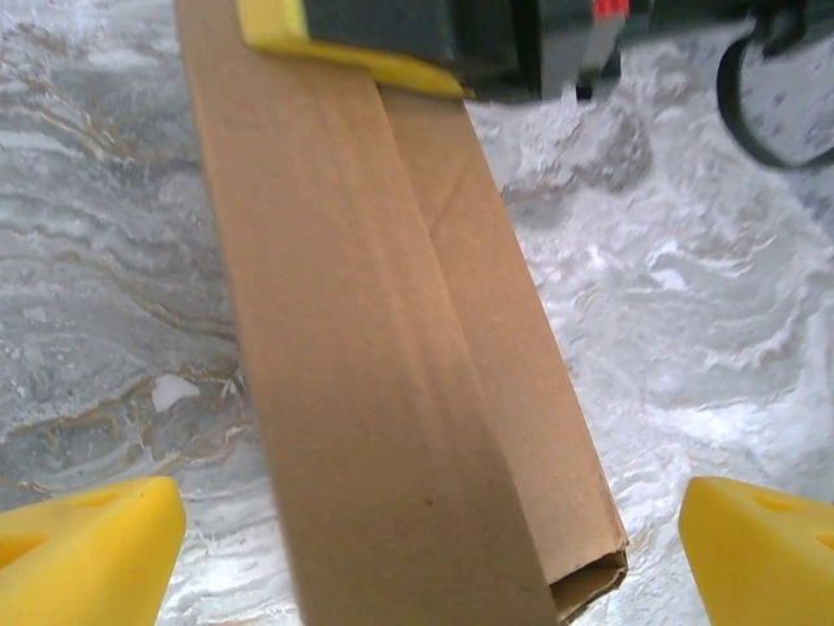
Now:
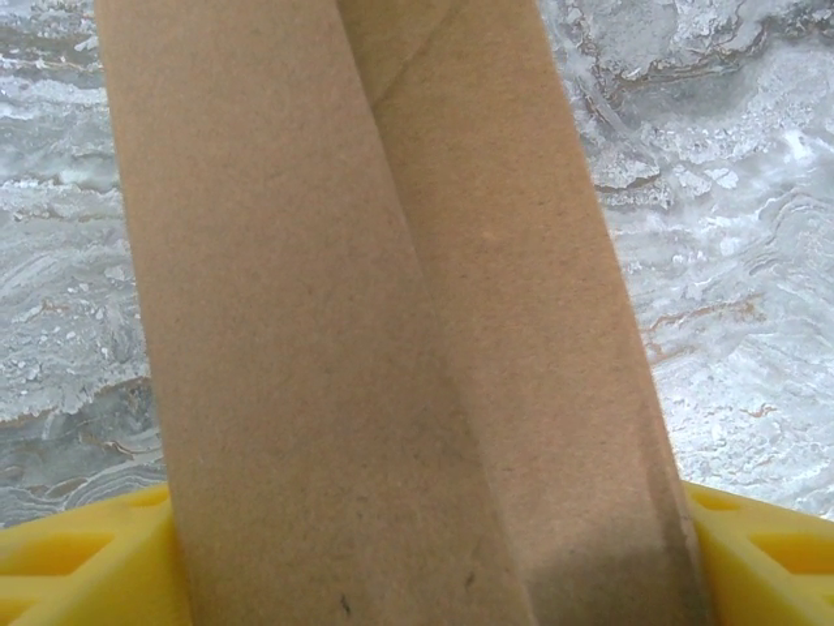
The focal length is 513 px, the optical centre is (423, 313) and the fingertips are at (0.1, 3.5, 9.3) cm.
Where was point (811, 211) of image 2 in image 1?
[605, 302]
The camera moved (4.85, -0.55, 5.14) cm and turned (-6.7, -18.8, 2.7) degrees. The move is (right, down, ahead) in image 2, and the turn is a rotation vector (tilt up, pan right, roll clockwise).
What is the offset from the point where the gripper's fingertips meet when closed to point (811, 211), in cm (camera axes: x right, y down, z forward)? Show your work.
Match in image 1: (605, 302)
Lens distortion: small, but the shift is too small to rely on once the turn is undone
Depth by eye ≈ 25.7 cm
Right of the camera ≈ 19.7 cm
Down from the camera ≈ -5.2 cm
Offset = (right, down, depth) - fingertips = (19.7, -5.2, 25.7) - (0.1, 3.5, 9.3) = (19.6, -8.7, 16.4) cm
Between the fingers? no
